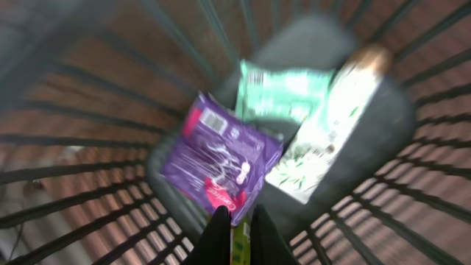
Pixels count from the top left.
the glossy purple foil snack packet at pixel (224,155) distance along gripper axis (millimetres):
182
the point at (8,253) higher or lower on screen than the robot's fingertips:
lower
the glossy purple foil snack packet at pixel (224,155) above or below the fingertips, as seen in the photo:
above
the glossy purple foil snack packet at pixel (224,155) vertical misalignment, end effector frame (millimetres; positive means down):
+82
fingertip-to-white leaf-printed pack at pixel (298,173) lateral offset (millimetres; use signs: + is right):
+80
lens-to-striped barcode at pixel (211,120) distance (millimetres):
301
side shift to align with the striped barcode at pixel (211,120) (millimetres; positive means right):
-31
